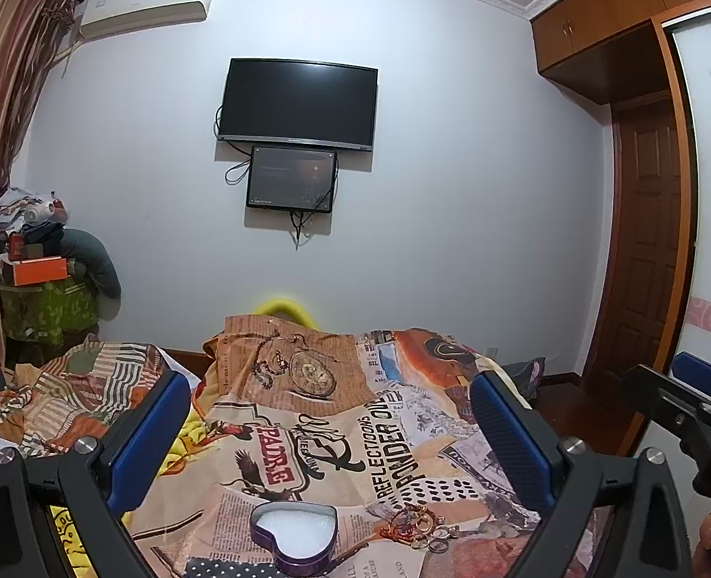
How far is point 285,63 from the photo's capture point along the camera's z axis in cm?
134.2

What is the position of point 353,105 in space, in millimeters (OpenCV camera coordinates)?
(2, -875, 1442)

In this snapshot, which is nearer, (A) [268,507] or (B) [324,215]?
(A) [268,507]

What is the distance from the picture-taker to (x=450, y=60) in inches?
59.75

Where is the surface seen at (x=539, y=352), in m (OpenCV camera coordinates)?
(1.249, 0.435, 2.001)

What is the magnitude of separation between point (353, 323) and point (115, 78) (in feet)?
6.413

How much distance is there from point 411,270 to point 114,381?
142.8 centimetres

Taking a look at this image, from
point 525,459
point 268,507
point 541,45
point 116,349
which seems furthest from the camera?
point 541,45

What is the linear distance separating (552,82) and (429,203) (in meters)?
1.311

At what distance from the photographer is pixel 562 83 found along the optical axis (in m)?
1.628

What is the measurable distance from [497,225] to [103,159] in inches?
87.22

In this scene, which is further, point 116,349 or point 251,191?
point 251,191

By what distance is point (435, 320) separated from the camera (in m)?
1.808

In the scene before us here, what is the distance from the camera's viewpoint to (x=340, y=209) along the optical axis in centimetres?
160.2

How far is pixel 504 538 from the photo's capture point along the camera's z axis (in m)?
0.272

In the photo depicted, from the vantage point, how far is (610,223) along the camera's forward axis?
1821 millimetres

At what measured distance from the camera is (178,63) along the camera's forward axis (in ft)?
4.263

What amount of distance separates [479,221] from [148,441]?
1.856 metres

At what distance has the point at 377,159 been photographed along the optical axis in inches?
62.15

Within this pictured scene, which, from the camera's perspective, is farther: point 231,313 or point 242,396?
point 231,313

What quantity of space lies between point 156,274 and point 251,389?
1.183 m

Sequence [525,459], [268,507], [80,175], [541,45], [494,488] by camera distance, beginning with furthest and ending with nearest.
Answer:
[541,45] → [80,175] → [494,488] → [268,507] → [525,459]

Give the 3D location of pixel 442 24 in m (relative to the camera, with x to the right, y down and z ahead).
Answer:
(0.542, -1.520, 1.461)
